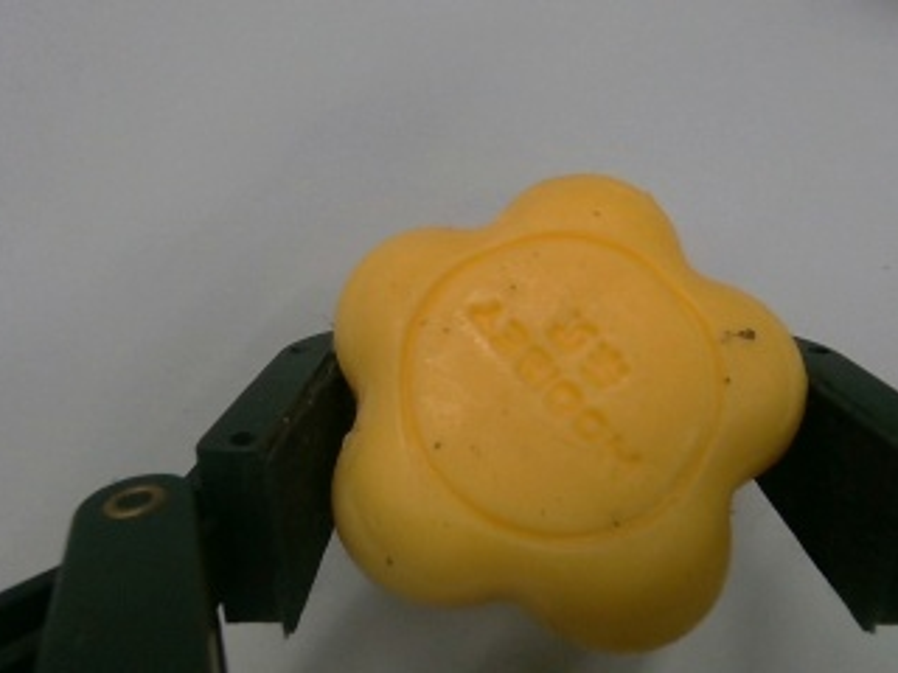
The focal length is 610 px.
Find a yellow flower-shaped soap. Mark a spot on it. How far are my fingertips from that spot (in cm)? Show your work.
Where the fingertips would meet: pixel (537, 377), depth ≈ 11.4 cm
Yellow flower-shaped soap: pixel (579, 382), depth ≈ 6.9 cm
Forward = object depth - fingertip depth = 6.9 - 11.4 = -4.5 cm
Right of the fingertips ≈ 0.1 cm
Down from the fingertips ≈ -0.2 cm
Total distance = sqrt(forward^2 + right^2 + down^2) = sqrt((-4.5)^2 + 0.1^2 + (-0.2)^2) = 4.5 cm
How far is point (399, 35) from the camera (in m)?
0.168
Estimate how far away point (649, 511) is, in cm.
6.8
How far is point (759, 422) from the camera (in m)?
0.072
